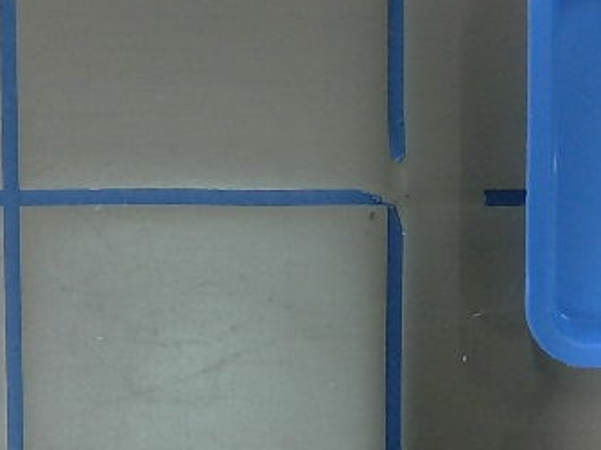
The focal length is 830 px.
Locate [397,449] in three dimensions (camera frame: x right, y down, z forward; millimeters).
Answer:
(62, 142, 523)

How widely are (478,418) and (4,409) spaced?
0.982 ft

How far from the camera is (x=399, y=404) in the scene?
0.522 m

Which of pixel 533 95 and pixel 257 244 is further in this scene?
pixel 257 244

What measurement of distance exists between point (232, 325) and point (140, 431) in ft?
0.293

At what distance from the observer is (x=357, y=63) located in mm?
515

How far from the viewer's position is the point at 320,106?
51.7 centimetres

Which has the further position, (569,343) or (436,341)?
(436,341)

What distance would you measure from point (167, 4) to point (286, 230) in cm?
15.7

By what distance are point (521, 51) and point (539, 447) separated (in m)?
0.250

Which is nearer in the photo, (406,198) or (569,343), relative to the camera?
(569,343)

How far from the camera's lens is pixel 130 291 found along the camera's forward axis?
529mm

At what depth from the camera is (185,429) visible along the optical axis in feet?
1.741

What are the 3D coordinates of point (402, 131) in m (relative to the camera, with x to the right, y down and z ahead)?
(0.064, -0.058, 0.514)

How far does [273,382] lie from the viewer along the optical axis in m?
0.526

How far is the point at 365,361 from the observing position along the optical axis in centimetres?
52.2

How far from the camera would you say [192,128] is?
0.522m

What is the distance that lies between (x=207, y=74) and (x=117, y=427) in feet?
0.752

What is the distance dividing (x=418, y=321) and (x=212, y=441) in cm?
15.1

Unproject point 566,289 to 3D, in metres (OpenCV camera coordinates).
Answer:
(0.167, 0.041, 0.512)

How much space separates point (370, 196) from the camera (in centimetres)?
51.7
